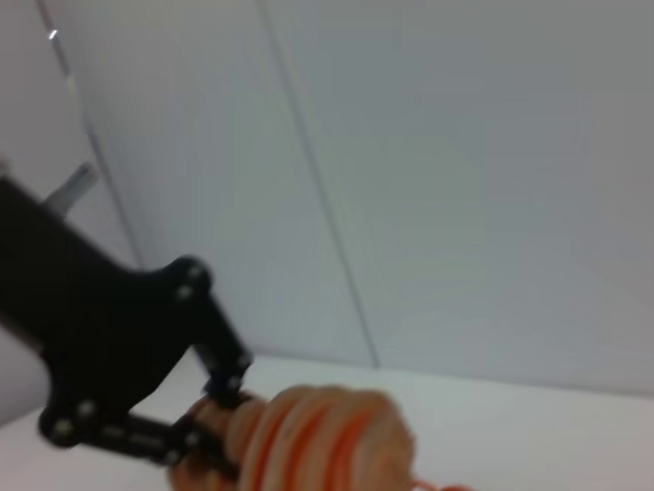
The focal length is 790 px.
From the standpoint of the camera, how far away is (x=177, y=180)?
84.1 cm

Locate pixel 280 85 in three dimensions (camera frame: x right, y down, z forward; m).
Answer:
(-0.038, -0.132, 0.653)

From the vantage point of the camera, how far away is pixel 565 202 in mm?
506

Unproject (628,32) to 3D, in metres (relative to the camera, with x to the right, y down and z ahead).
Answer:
(0.163, -0.115, 0.431)

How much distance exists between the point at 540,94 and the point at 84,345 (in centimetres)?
32.2

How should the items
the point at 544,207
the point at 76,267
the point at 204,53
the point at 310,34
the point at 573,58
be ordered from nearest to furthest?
1. the point at 76,267
2. the point at 573,58
3. the point at 544,207
4. the point at 310,34
5. the point at 204,53

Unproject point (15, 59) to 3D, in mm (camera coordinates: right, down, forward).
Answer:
(-357, -213, 914)

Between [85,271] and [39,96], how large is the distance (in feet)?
2.354

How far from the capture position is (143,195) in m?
0.913

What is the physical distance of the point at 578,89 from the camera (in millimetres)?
466

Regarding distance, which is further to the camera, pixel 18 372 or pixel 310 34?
pixel 18 372

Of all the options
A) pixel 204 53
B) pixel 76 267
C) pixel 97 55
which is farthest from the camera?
pixel 97 55

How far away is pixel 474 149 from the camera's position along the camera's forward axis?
1.767 ft

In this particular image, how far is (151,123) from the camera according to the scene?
32.82 inches

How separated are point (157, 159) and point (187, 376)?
0.793 feet

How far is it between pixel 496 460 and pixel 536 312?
11.1 centimetres

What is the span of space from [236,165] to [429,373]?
0.869 ft

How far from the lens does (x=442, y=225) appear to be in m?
0.589

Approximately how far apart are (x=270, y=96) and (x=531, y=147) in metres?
0.250

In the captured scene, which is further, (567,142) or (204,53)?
(204,53)

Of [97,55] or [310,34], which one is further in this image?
[97,55]

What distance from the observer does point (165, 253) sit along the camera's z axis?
0.932m

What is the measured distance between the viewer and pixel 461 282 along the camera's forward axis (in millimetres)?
602
